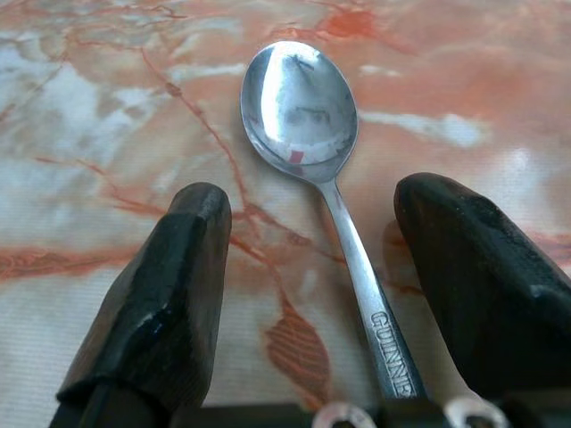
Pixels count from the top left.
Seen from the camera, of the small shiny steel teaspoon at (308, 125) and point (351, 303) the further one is the small shiny steel teaspoon at (308, 125).
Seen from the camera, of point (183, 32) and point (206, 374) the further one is point (183, 32).
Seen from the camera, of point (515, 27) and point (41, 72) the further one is point (41, 72).
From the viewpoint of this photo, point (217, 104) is 15.2 centimeters away.
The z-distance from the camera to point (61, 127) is 16.1 centimeters.
